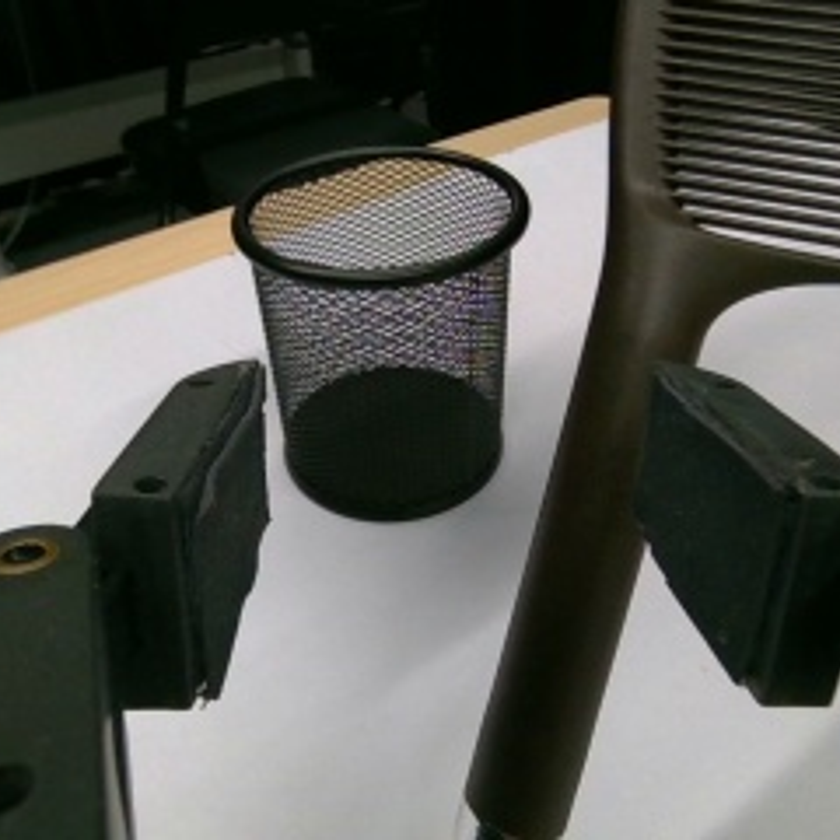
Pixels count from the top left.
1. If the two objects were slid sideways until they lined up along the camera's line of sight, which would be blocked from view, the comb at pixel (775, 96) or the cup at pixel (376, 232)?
the cup
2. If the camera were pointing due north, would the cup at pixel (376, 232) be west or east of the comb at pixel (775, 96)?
west
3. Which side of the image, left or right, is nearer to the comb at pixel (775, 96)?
right
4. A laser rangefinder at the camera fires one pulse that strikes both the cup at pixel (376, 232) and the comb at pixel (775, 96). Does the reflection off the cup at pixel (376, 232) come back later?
yes
